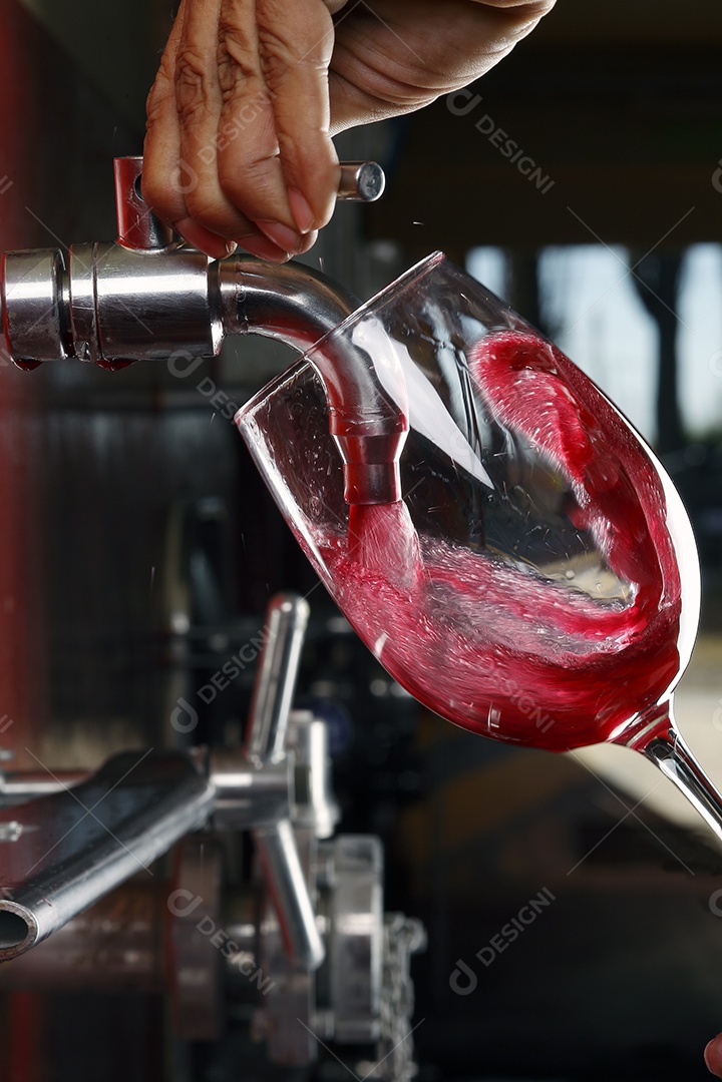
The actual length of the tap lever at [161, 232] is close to 0.07 m.
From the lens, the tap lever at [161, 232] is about 0.46 m away.
